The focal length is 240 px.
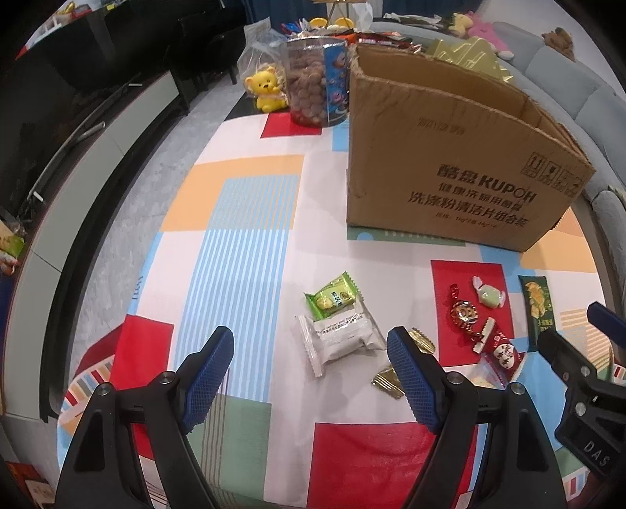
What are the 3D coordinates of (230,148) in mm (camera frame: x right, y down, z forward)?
(-125, -184, 331)

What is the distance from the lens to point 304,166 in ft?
0.959

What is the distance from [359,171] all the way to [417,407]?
15.7 centimetres

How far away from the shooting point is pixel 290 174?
288 mm

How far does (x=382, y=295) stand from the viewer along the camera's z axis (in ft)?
0.688

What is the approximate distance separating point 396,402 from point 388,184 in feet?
0.579

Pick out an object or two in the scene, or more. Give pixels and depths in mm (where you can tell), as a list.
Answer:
- open cardboard box [457,165]: 139 mm
- dark TV cabinet [98,138]
- gold packet [391,378]
- white packet [340,340]: 169 mm
- green packet [331,300]: 197 mm

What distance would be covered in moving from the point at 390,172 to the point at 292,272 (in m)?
0.125

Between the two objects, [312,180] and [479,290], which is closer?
[479,290]

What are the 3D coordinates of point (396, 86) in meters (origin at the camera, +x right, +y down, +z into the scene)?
(0.050, -0.103, 0.104)

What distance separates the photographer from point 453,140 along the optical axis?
12.3 centimetres

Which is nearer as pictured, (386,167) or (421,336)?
(386,167)

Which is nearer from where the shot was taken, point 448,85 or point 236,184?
point 448,85

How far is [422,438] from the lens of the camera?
0.485 feet

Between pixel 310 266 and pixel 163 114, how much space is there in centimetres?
152.1

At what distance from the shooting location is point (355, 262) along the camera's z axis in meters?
0.227

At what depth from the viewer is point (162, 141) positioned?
1.159 meters

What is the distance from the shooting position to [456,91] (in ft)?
0.602
